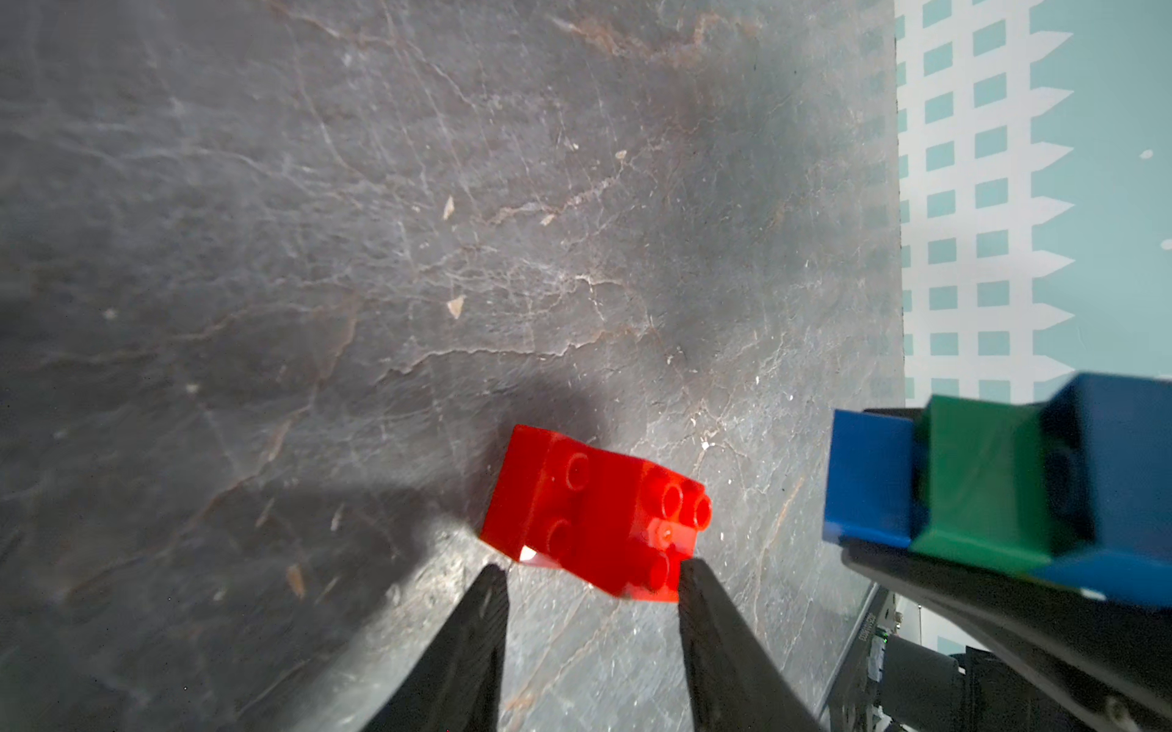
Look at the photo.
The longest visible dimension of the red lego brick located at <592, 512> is six centimetres.
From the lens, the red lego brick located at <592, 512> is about eleven centimetres away.
